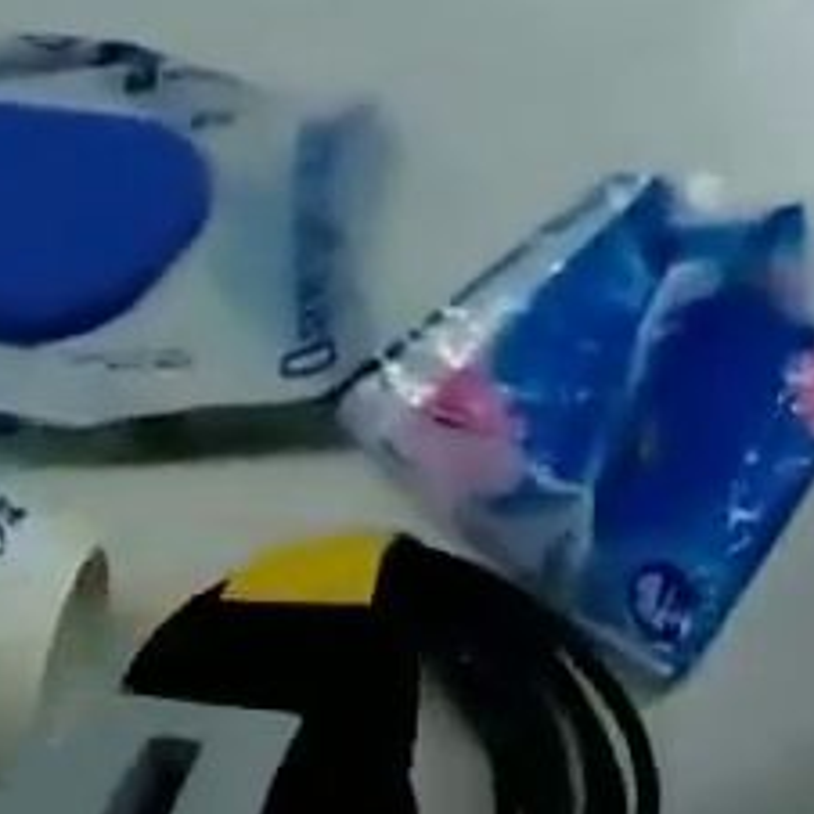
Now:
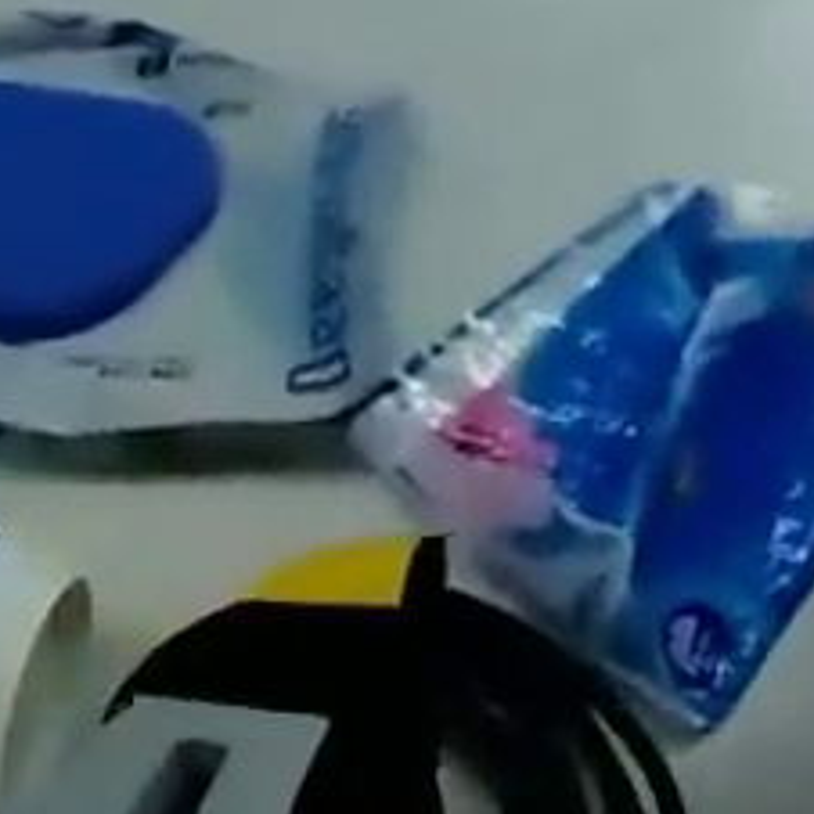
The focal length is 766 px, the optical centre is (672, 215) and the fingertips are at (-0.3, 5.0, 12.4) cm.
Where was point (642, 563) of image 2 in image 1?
[605, 521]
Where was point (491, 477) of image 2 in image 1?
[467, 447]
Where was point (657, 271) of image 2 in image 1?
[617, 257]
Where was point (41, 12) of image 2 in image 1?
[33, 35]
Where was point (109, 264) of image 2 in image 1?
[108, 270]
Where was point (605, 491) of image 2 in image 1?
[570, 456]
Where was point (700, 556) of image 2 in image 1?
[663, 518]
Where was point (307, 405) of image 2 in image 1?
[297, 387]
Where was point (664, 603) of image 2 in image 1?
[630, 561]
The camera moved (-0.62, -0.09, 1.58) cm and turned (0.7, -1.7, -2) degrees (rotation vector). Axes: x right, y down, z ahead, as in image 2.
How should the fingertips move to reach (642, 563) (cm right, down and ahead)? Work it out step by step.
In image 1: (605, 521)
Lens distortion: too large to triangulate
Depth by eye: about 15.7 cm
Right of the camera: about -0.6 cm
Down from the camera: about 7.7 cm
Offset = (right, down, depth) - fingertips = (-0.6, 7.7, 15.7) - (-0.3, 5.0, 12.4) = (-0.3, 2.7, 3.3) cm
Would closing now pinch that exact spot? no
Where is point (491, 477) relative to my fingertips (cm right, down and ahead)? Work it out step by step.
In image 1: (467, 447)
Lens distortion: noticeable, but triangulation still works here
Without the rotation = (467, 447) rotated by (-0.7, 1.7, 2) degrees = (482, 449)
Parallax in y = 449 - 477 = -28 px
Pixels from centre = 449 - 215 = 234 px
Depth = (focal length * move down - pixels from centre * move ahead) / parallax = (766 * (-0.09) - 234 * 1.58) / (-28) = (-68.94 - 369.72) / (-28) = -438.66 / (-28) = 15.7 cm
Right of the camera: about -3.9 cm
Down from the camera: about 5.7 cm
Offset = (right, down, depth) - fingertips = (-3.9, 5.7, 15.7) - (-0.3, 5.0, 12.4) = (-3.6, 0.7, 3.3) cm
Would closing now pinch that exact spot? no
